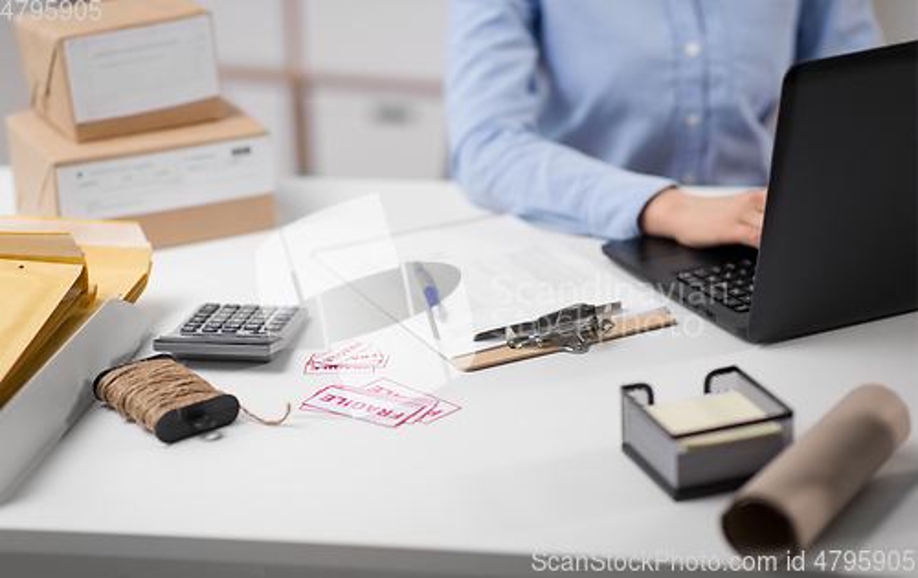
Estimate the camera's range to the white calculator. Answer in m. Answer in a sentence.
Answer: Seen from the camera, the white calculator lies at a depth of 1.27 metres.
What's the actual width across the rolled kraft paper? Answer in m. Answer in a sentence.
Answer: For the rolled kraft paper, the width is 0.06 metres.
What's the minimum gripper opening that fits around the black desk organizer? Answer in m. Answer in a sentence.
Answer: The black desk organizer has a width of 0.09 metres.
